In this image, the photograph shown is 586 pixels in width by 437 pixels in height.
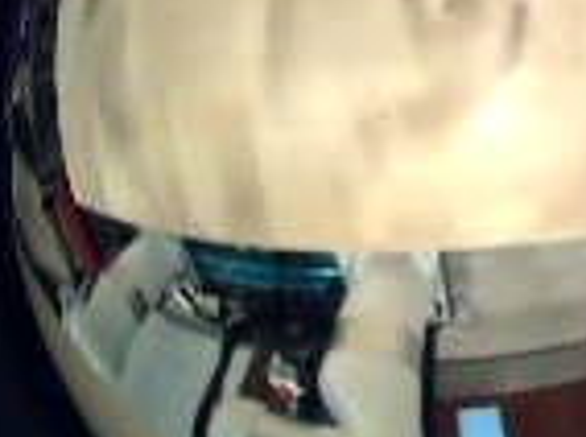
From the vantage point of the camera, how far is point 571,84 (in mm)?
185

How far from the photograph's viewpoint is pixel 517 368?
1.302m

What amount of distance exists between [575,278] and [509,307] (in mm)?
314

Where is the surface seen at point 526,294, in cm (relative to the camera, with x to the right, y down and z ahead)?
(85.4, 37.4, 107.2)

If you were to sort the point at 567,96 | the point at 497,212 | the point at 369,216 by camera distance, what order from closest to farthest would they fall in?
the point at 567,96 < the point at 497,212 < the point at 369,216

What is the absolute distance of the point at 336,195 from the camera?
14.45 inches

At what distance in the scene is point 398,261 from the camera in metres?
0.413

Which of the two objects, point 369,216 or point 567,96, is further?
point 369,216

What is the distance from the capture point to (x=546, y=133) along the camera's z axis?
0.726ft

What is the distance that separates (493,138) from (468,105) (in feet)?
0.137

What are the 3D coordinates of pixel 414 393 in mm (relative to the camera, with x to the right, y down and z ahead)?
(82, 163, 281)

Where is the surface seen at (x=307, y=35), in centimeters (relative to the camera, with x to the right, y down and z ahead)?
(-0.5, -16.6, 29.9)

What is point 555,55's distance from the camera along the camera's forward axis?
183 millimetres

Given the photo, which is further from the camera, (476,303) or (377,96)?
(476,303)

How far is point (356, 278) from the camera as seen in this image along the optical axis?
0.427 m

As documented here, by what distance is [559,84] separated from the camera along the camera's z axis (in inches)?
7.58

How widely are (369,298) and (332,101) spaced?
208mm

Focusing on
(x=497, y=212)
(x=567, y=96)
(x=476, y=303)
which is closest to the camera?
(x=567, y=96)

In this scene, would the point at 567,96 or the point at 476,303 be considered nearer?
the point at 567,96

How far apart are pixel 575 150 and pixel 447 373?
1626 mm

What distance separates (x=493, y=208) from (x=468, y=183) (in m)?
0.040

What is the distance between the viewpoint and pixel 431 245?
0.346 meters

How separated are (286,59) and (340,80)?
6.2cm
